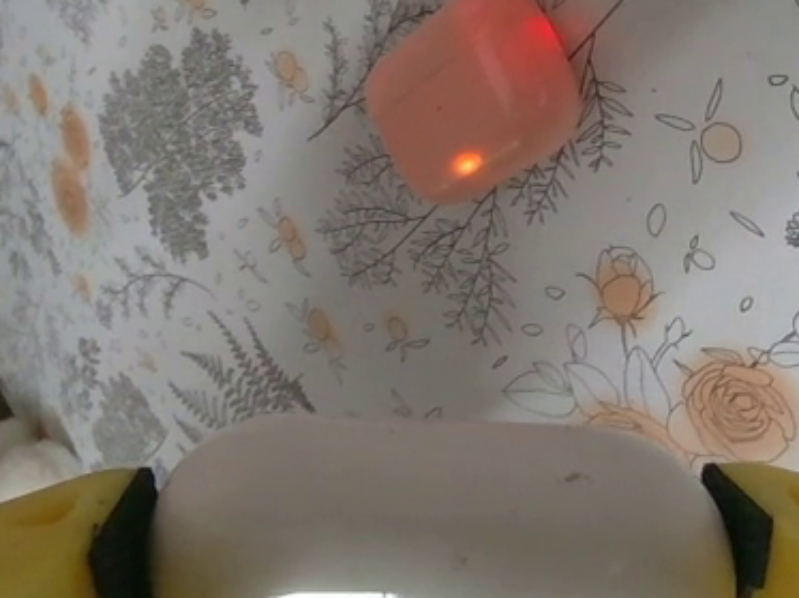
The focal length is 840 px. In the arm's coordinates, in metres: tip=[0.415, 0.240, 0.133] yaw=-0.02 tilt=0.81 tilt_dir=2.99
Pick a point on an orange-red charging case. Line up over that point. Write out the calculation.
Orange-red charging case: at (470, 93)
Spot straight below the gripper: (432, 506)
Error right in the image ≈ -0.076 m (measured in the arm's xy plane; from this camera angle, the point appears right of the landing spot)
Error up in the image ≈ 0.019 m
Image right, in the arm's axes = (cos(yaw), sin(yaw)) = (cos(-0.02), sin(-0.02)) = (1.000, -0.020)
Image up, in the arm's axes = (-sin(yaw), cos(yaw)) = (0.020, 1.000)
Move = error right · image right + error up · image up = -0.076 · (1.000, -0.020) + 0.019 · (0.020, 1.000) = (-0.076, 0.021) m
Target = tip + move = (0.415, 0.240) + (-0.076, 0.021) = (0.339, 0.261) m
Length of the move = √((-0.076)² + 0.021²) = 0.079 m
Lined up already (within 0.02 m)? 0.079 ≥ 0.02, so no
